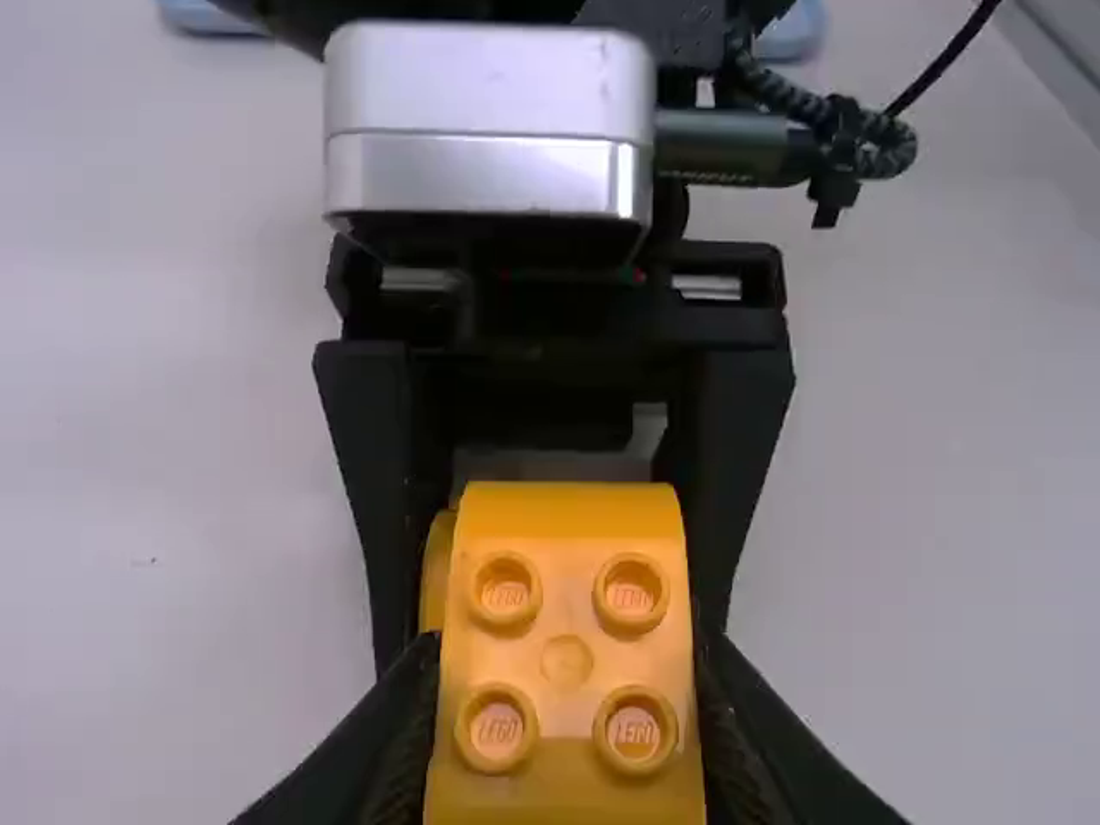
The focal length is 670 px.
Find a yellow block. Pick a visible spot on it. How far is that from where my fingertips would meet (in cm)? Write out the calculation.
Where the fingertips would meet: pixel (568, 662), depth ≈ 9.5 cm
Yellow block: pixel (568, 722), depth ≈ 8.2 cm
Forward = object depth - fingertip depth = 8.2 - 9.5 = -1.3 cm
Right of the fingertips ≈ 0.0 cm
Down from the fingertips ≈ 0.3 cm
Total distance = √(forward² + right² + down²) = √((-1.3)² + 0.0² + 0.3²) = 1.3 cm
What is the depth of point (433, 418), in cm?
15.5
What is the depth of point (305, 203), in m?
0.277
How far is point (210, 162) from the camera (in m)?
0.294
